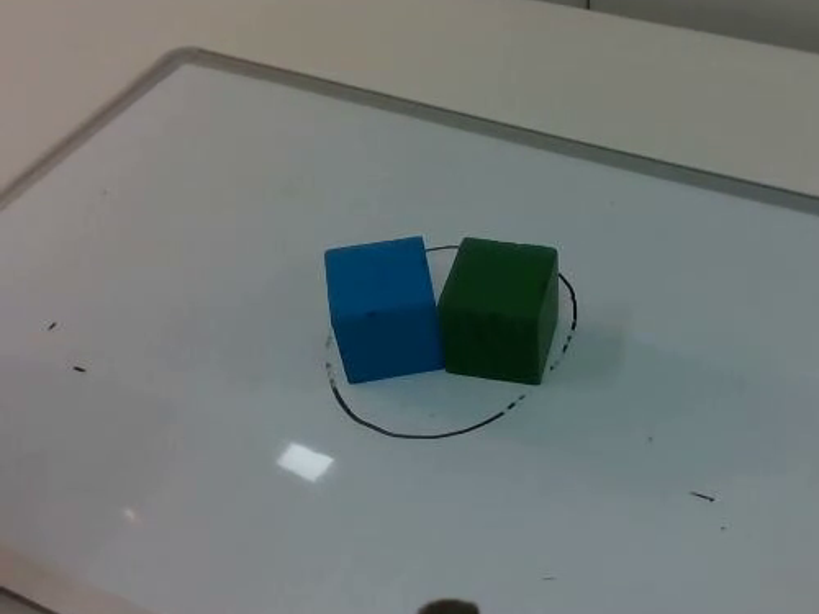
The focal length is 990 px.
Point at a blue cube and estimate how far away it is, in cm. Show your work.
Position in the image: (380, 288)
Edges: (373, 244), (392, 376)
Apparent size = sqrt((392 - 373)^2 + (376 - 244)^2) = 133 px
Actual size: about 6.5 cm
Depth = focal length * actual size / apparent size = 990 * 6.5 / 133 = 48.4 cm
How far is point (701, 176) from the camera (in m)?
0.603
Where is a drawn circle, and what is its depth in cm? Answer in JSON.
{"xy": [434, 387], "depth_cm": 49.9}
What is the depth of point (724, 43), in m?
0.708
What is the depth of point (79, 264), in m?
0.570
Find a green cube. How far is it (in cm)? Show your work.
Position in the image: (497, 310)
Edges: (489, 376), (507, 243)
Apparent size = sqrt((507 - 489)^2 + (376 - 243)^2) = 134 px
Actual size: about 6.6 cm
Depth = focal length * actual size / apparent size = 990 * 6.6 / 134 = 48.8 cm
